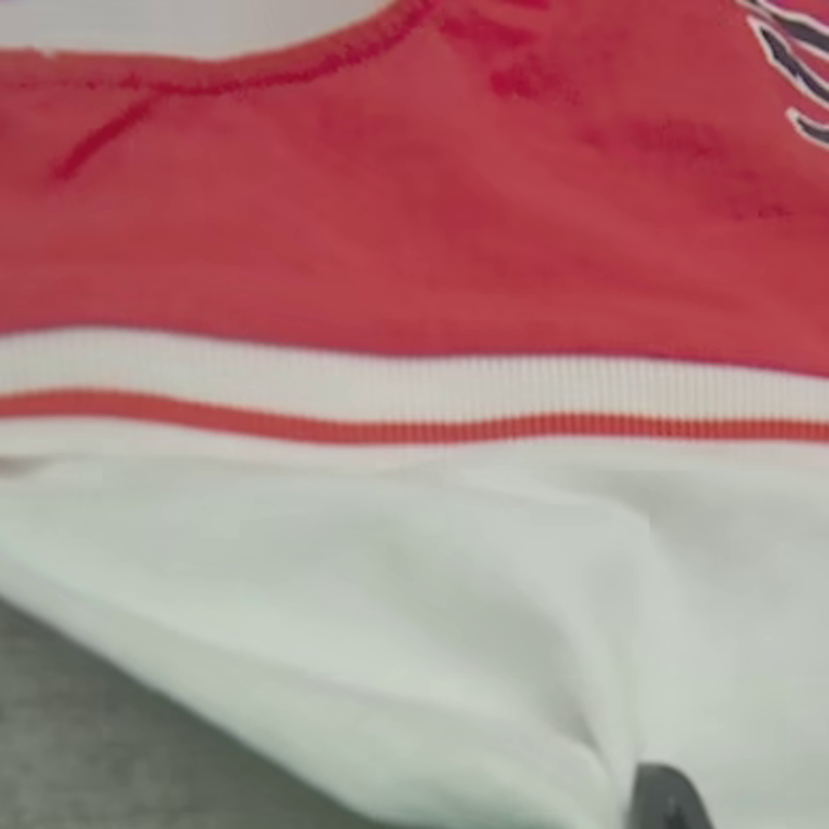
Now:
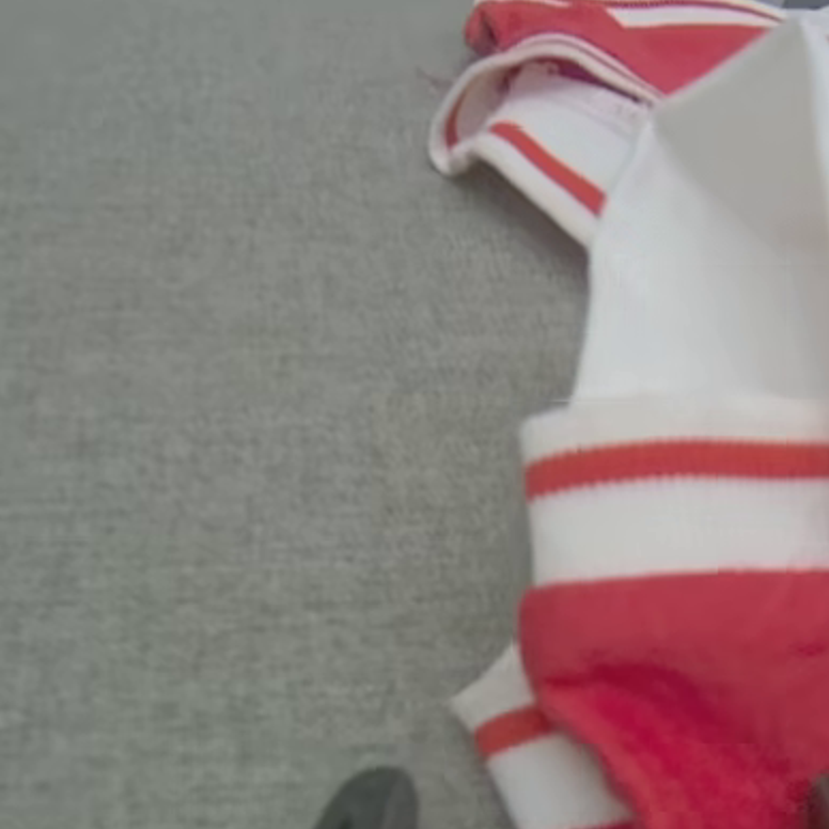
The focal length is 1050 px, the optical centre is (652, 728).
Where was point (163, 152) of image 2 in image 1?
out of view
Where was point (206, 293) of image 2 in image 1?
out of view
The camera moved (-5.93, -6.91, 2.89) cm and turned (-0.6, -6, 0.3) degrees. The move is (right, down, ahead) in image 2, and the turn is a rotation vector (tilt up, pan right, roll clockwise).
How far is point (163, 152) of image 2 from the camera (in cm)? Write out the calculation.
Match in image 1: out of view, so can't triangulate
Depth by eye ≈ 17.3 cm
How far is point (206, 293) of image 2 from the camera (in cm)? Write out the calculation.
Match in image 1: out of view, so can't triangulate
Depth by eye ≈ 15.0 cm
